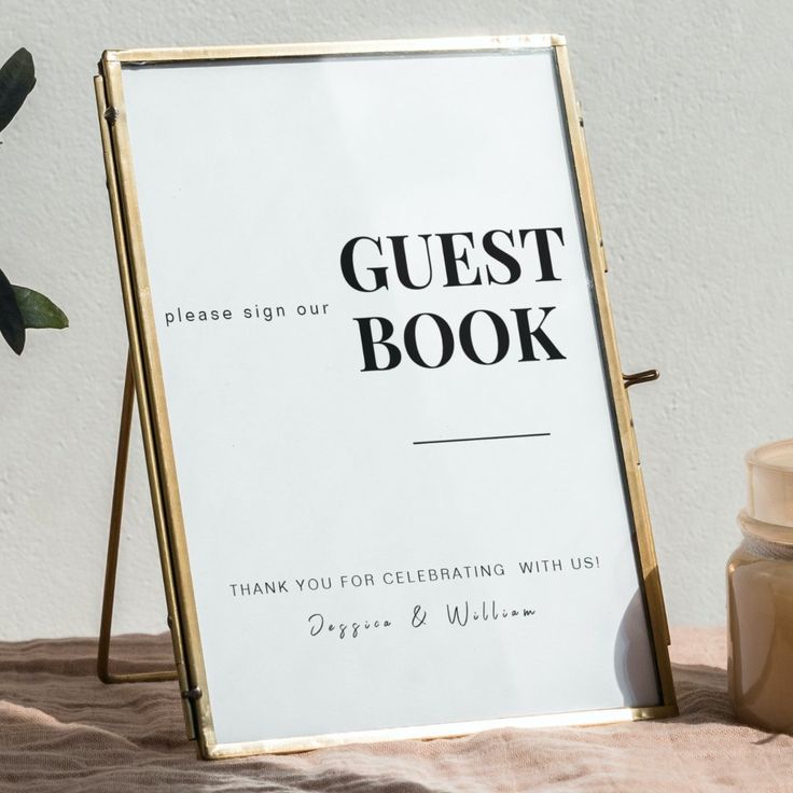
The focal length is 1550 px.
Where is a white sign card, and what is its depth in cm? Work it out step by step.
Pixel: (386, 394)
Edge pixels: (310, 55), (461, 728)
Span in pixels = √((461 - 310)² + (728 - 55)²) = 690 px
Physical span ≈ 17.2 cm
Distance from the camera = focal length · physical span / span in pixels = 1550 · 17.2 / 690 = 38.6 cm
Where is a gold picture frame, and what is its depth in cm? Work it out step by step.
Pixel: (160, 418)
Edge pixels: (235, 46), (407, 736)
Span in pixels = √((407 - 235)² + (736 - 46)²) = 711 px
Physical span ≈ 17.3 cm
Distance from the camera = focal length · physical span / span in pixels = 1550 · 17.3 / 711 = 37.7 cm
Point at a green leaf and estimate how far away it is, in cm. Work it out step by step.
Pixel: (39, 309)
Edge pixels: (12, 288), (67, 327)
Span in pixels = √((67 - 12)² + (327 - 288)²) = 67 px
Physical span ≈ 1.9 cm
Distance from the camera = focal length · physical span / span in pixels = 1550 · 1.9 / 67 = 44.0 cm
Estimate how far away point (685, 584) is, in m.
0.54
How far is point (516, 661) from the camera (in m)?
0.38
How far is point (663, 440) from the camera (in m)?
0.53
